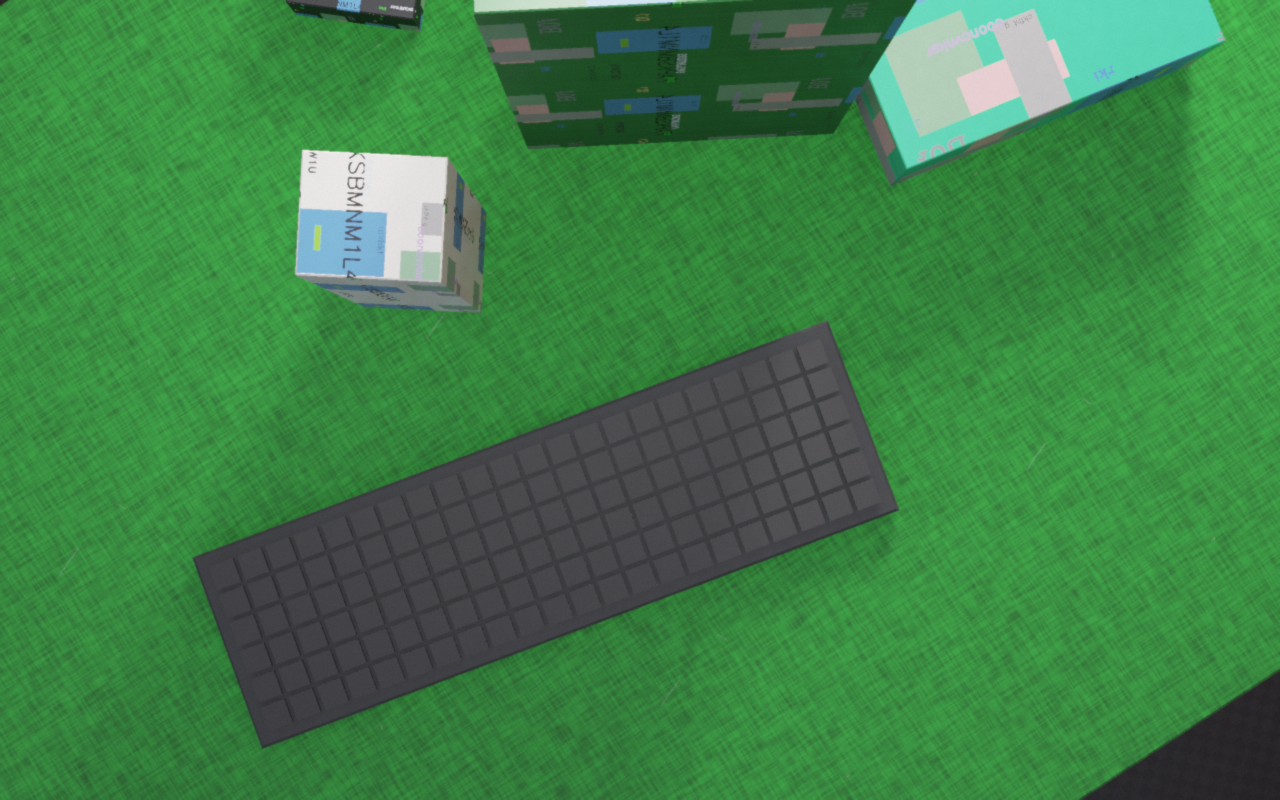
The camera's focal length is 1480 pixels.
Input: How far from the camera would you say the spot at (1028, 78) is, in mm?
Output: 906 mm.
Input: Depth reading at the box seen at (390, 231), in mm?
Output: 772 mm.
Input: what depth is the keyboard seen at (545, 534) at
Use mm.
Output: 947 mm.
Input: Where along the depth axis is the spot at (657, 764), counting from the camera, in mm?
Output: 957 mm.
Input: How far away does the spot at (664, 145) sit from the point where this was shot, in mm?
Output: 967 mm.
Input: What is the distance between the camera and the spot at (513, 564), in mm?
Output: 943 mm.
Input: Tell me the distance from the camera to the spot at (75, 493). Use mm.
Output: 962 mm.
